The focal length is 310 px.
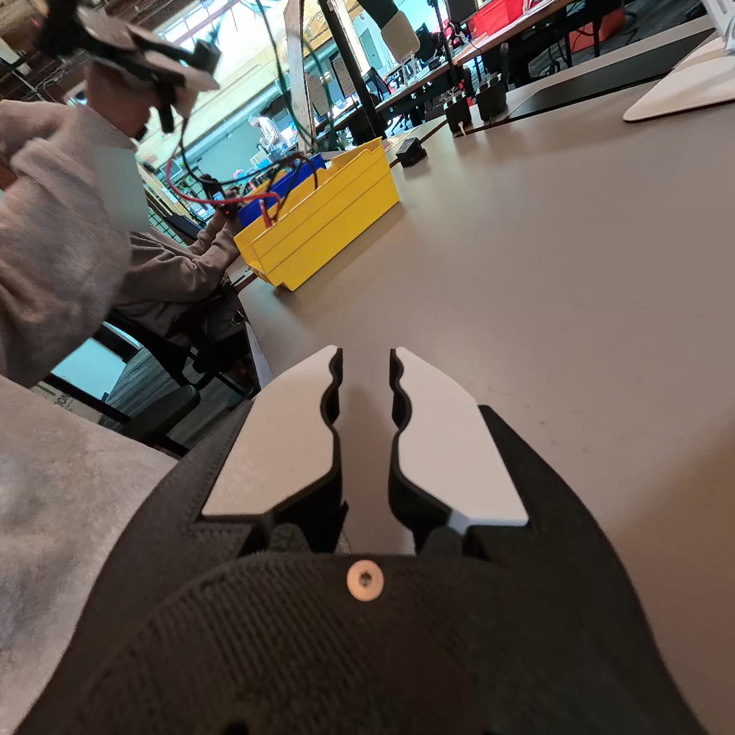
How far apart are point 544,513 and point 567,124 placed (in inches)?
21.96

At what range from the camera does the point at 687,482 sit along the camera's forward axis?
0.419 feet

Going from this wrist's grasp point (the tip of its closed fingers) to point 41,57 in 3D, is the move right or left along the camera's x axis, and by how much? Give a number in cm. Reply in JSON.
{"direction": "left", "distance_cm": 410.7}

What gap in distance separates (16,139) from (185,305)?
500 millimetres

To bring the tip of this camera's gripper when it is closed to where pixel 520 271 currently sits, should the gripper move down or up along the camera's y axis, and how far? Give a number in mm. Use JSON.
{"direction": "up", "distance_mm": 76}

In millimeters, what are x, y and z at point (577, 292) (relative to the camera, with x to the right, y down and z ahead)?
(152, -54, 223)

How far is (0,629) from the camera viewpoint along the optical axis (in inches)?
5.90

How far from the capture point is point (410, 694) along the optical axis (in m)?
0.04

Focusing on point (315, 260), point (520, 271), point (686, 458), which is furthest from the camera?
point (315, 260)

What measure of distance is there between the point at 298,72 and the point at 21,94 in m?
5.69

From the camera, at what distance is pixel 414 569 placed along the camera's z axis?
0.171ft

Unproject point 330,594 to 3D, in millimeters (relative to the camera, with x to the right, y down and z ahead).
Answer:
(-6, 36, 49)

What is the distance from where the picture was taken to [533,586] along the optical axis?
0.05 m

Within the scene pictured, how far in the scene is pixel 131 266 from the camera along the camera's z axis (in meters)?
0.93

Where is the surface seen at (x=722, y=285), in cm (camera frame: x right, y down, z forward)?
(19.9, -4.6, 17.3)

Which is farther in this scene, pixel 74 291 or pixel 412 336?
pixel 74 291

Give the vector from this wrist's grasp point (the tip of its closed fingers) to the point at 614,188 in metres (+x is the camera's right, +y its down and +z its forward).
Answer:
(0.223, -0.154, 0.132)

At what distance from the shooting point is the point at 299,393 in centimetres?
9.9

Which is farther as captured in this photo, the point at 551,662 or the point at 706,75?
the point at 706,75

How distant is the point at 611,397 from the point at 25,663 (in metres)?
0.32

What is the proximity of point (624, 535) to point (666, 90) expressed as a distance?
480 millimetres

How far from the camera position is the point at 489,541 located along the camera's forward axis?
60 mm

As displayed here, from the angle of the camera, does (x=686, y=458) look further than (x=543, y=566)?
Yes

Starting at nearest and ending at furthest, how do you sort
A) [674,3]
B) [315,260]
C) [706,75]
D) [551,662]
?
1. [551,662]
2. [706,75]
3. [315,260]
4. [674,3]

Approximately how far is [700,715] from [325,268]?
551 mm

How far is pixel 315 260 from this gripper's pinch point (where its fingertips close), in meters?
0.44

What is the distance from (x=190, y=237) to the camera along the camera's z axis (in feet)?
7.07
